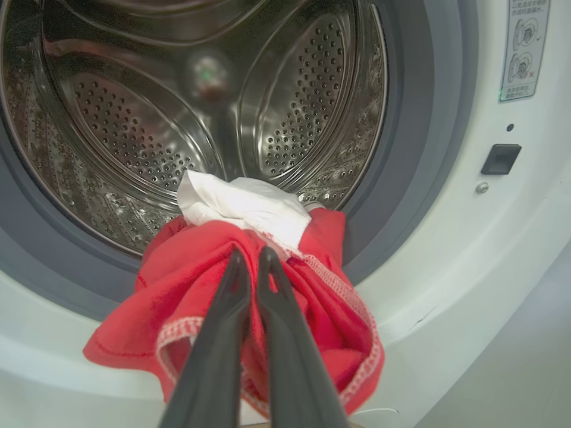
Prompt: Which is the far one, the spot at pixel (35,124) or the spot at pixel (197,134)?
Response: the spot at pixel (197,134)

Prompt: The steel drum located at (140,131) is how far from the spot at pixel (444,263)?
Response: 0.496m

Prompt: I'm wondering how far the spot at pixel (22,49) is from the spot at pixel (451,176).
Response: 0.525m

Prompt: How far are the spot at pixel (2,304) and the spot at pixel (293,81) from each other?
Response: 0.472m

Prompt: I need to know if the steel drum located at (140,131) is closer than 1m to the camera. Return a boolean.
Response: true

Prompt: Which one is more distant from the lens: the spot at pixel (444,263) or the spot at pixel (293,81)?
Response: the spot at pixel (293,81)

